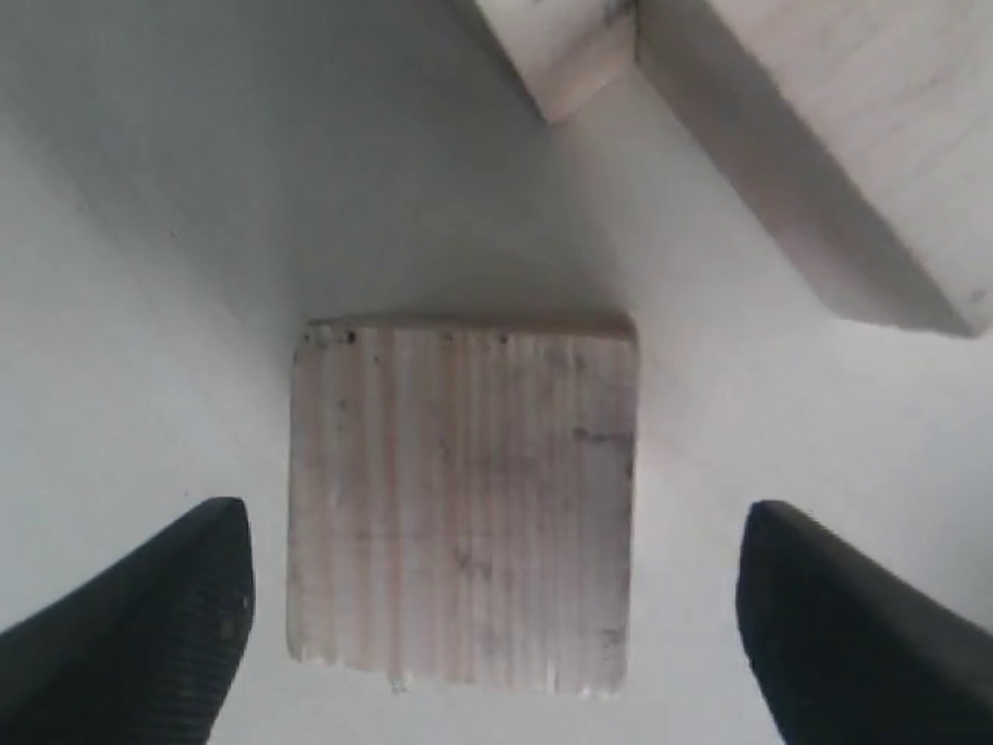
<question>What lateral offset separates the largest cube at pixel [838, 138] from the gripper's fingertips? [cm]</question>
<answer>3.7 cm right, more or less.</answer>
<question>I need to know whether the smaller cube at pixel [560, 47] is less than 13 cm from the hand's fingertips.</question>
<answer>Yes</answer>
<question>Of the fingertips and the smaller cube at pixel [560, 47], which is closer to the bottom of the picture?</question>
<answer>The fingertips are closer to the bottom edge than the smaller cube at pixel [560, 47].</answer>
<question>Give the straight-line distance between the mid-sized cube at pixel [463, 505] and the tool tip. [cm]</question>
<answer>Distance is 1.8 cm.</answer>
